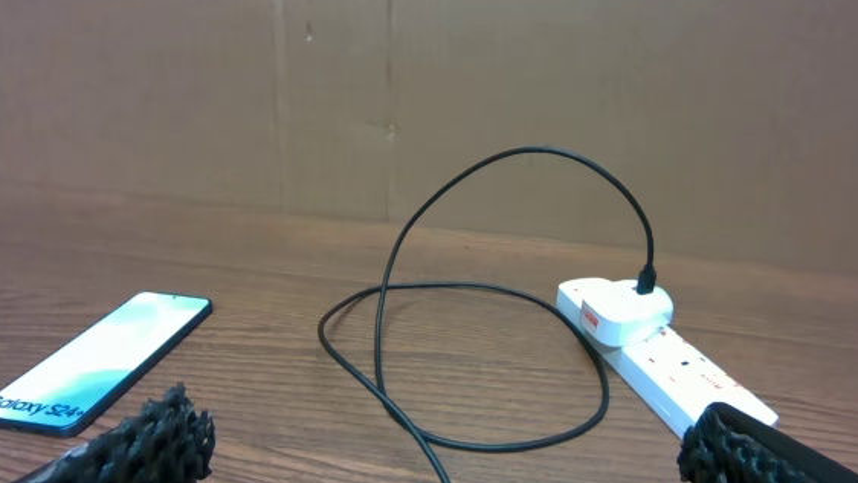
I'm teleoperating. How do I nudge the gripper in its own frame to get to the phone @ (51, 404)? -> left 27.4 cm; down 16.3 cm; forward 18.1 cm
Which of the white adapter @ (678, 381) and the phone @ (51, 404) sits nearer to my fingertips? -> the white adapter
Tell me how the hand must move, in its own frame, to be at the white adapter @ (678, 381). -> right 15.7 cm; down 16.5 cm; forward 21.1 cm
